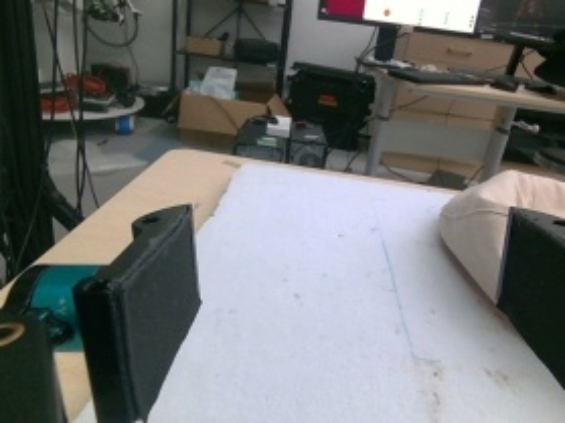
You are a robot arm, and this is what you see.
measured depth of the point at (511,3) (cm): 171.6
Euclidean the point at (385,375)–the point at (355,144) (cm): 277.9
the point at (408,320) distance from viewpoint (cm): 24.4
